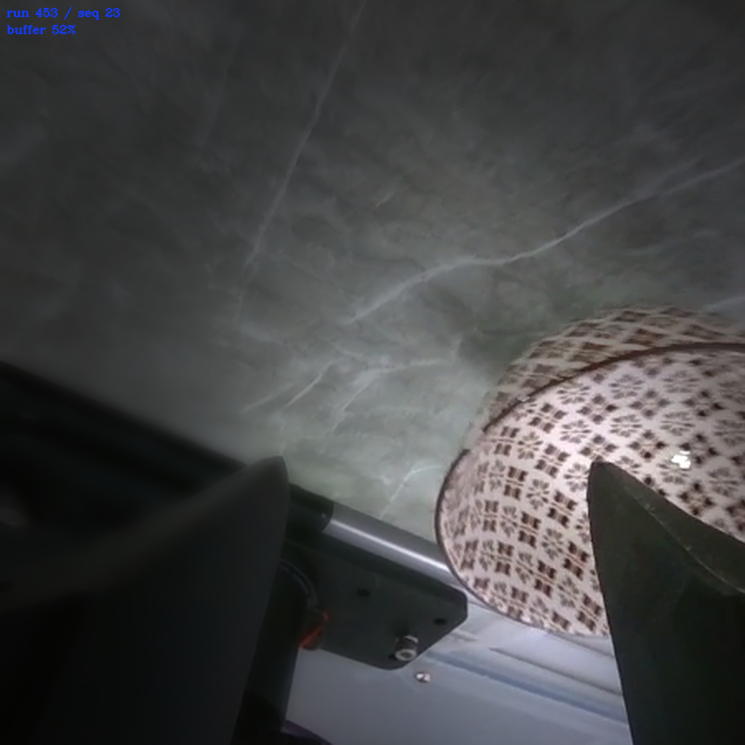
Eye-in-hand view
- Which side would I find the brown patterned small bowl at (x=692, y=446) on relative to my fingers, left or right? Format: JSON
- {"value": "right"}
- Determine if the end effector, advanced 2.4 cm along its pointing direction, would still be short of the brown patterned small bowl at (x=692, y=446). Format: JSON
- {"value": true}
